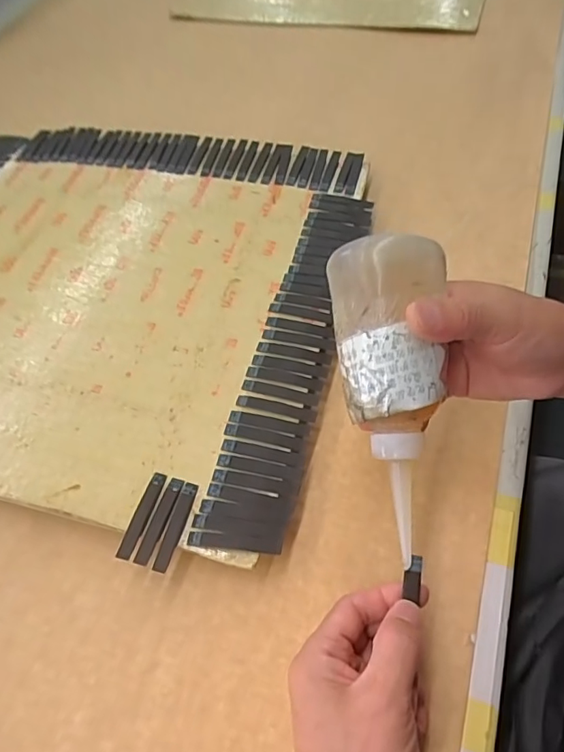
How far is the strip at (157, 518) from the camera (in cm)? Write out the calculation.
Edge pixels: (177, 480), (139, 565)
Real span ≈ 6.0 cm
Span in pixels = √((177 - 139)² + (565 - 480)²) = 93 px
Focal length ≈ 510 px
Depth = focal length · real span / span in pixels = 510 · 6.0 / 93 = 32.9 cm
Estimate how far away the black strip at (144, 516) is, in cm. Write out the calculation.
Edge pixels: (161, 474), (121, 559)
Real span ≈ 6.2 cm
Span in pixels = √((161 - 121)² + (559 - 474)²) = 94 px
Depth = focal length · real span / span in pixels = 510 · 6.2 / 94 = 33.6 cm
